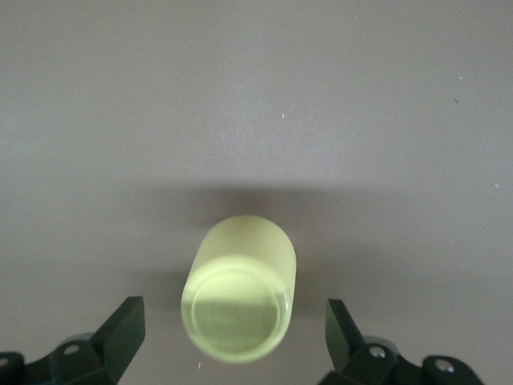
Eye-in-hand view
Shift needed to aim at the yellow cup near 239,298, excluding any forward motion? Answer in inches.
right 0.0 inches and up 0.4 inches

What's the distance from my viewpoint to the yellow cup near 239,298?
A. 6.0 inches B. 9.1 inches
A. 6.0 inches

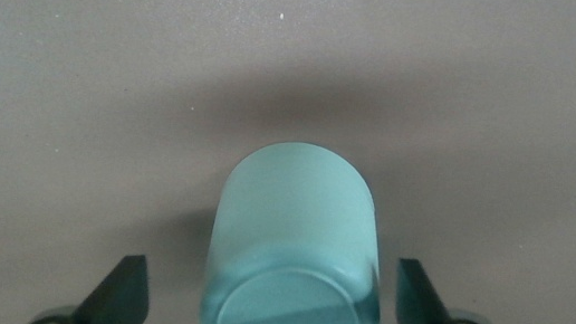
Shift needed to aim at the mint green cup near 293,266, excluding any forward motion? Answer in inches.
right 0.3 inches and up 0.8 inches

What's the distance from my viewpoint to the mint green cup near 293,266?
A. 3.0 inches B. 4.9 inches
B. 4.9 inches

